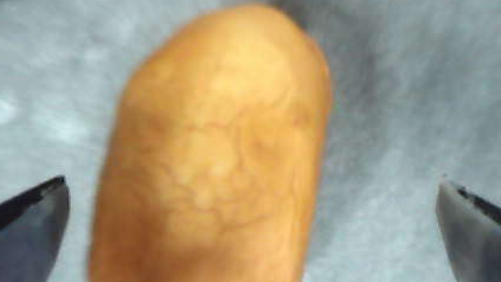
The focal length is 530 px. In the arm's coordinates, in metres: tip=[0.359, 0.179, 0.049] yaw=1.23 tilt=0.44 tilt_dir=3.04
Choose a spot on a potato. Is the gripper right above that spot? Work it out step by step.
Potato: at (212, 185)
Where the gripper would land: (263, 191)
Gap right in the picture ≈ -0.009 m
Gap up in the picture ≈ 0.003 m
Picture right, in the arm's axes = (cos(yaw), sin(yaw)) = (cos(1.23), sin(1.23)) = (0.334, 0.942)
Picture up, in the arm's axes = (-sin(yaw), cos(yaw)) = (-0.942, 0.334)
Move = gap right × picture right + gap up × picture up = -0.009 × (0.334, 0.942) + 0.003 × (-0.942, 0.334) = (-0.006, -0.007) m
Goal = tip + move = (0.359, 0.179) + (-0.006, -0.007) = (0.353, 0.172) m
Length of the move = √((-0.006)² + (-0.007)²) = 0.009 m
Lined up (within 0.02 m)? 0.009 < 0.02, so yes
